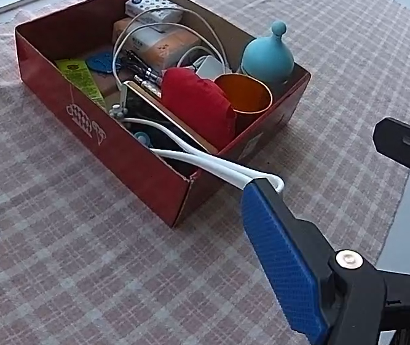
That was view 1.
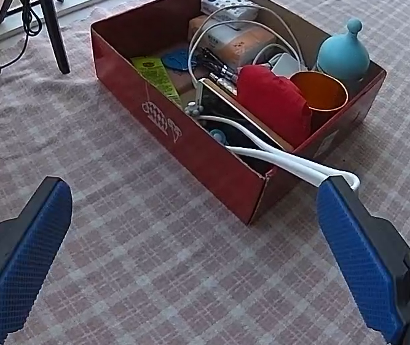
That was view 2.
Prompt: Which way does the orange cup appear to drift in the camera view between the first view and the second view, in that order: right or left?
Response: Right

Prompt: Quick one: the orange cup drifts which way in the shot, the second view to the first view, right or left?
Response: Left

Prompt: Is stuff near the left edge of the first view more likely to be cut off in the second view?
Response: No

